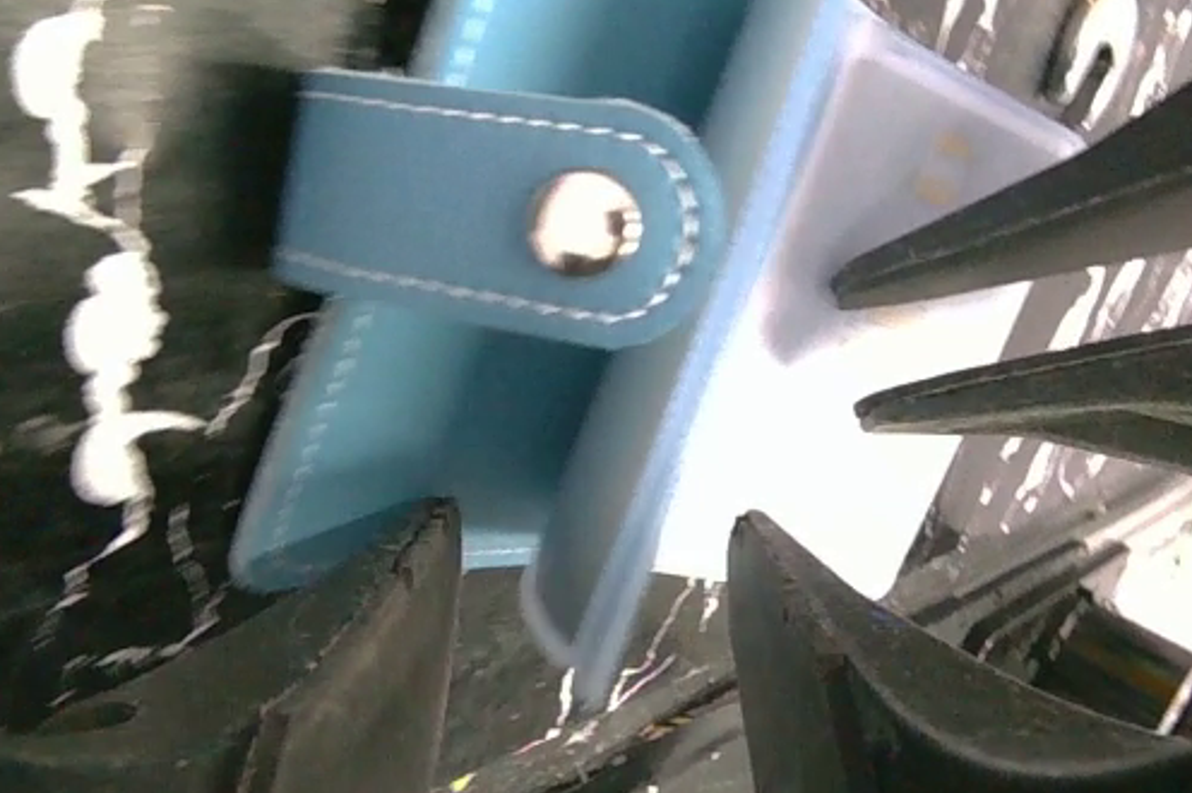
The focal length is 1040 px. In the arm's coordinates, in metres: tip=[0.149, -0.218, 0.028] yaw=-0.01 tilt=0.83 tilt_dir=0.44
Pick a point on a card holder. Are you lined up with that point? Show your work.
Card holder: pixel (597, 114)
Spot straight below the gripper: (521, 487)
Offset right in the image ≈ -0.017 m (measured parallel to the ground, though from here the point appears right of the landing spot)
Offset up in the image ≈ 0.067 m
Image right, in the arm's axes = (cos(yaw), sin(yaw)) = (cos(-0.01), sin(-0.01)) = (1.000, -0.010)
Image up, in the arm's axes = (-sin(yaw), cos(yaw)) = (0.010, 1.000)
Move = offset right · image right + offset up · image up = -0.017 · (1.000, -0.010) + 0.067 · (0.010, 1.000) = (-0.016, 0.067) m
Target = tip + move = (0.149, -0.218) + (-0.016, 0.067) = (0.133, -0.151) m
Length of the move = √((-0.016)² + 0.067²) = 0.069 m
Lined up (within 0.02 m)? 0.069 ≥ 0.02, so no
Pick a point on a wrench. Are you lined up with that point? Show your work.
Wrench: pixel (1099, 34)
Spot straight below the gripper: (521, 487)
Offset right in the image ≈ 0.188 m
Offset up in the image ≈ 0.041 m
Image right, in the arm's axes = (cos(yaw), sin(yaw)) = (cos(-0.01), sin(-0.01)) = (1.000, -0.010)
Image up, in the arm's axes = (-sin(yaw), cos(yaw)) = (0.010, 1.000)
Move = offset right · image right + offset up · image up = 0.188 · (1.000, -0.010) + 0.041 · (0.010, 1.000) = (0.188, 0.039) m
Target = tip + move = (0.149, -0.218) + (0.188, 0.039) = (0.337, -0.179) m
Length of the move = √(0.188² + 0.039²) = 0.192 m
Lined up (within 0.02 m)? 0.192 ≥ 0.02, so no
